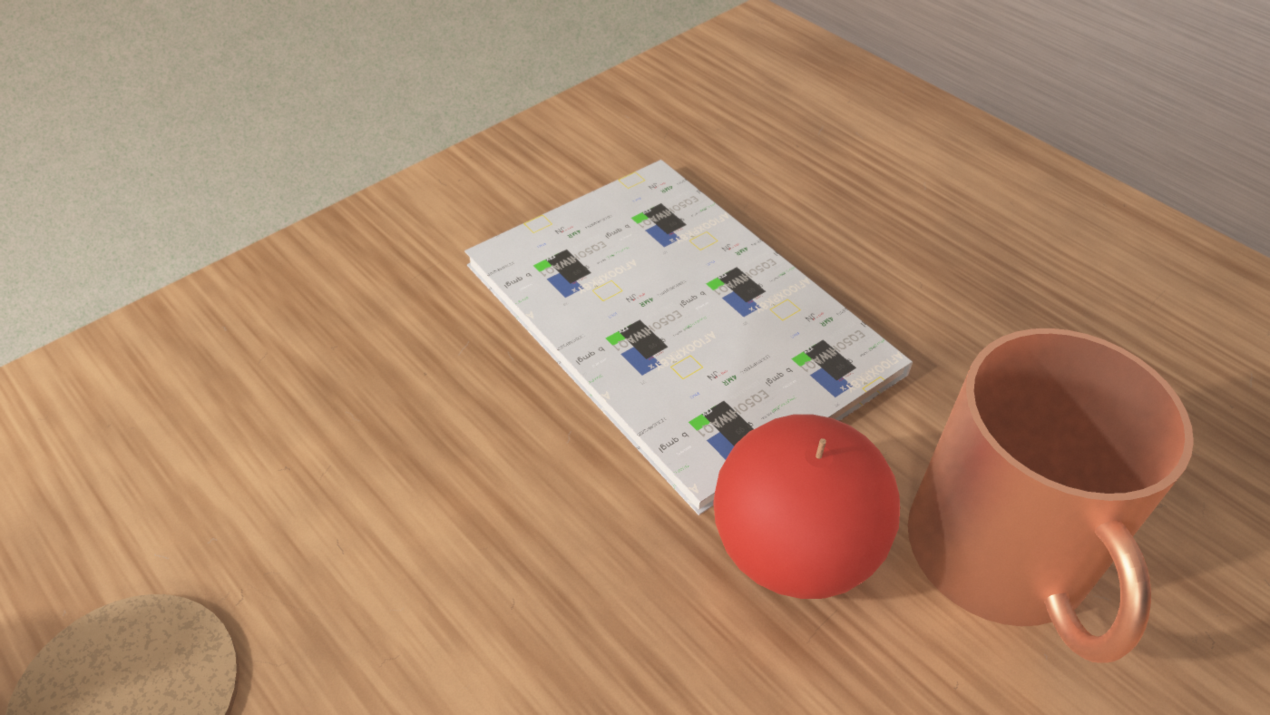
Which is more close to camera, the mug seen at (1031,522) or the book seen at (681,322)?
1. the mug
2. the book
1

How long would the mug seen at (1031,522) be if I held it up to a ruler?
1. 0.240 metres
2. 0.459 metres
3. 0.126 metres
3

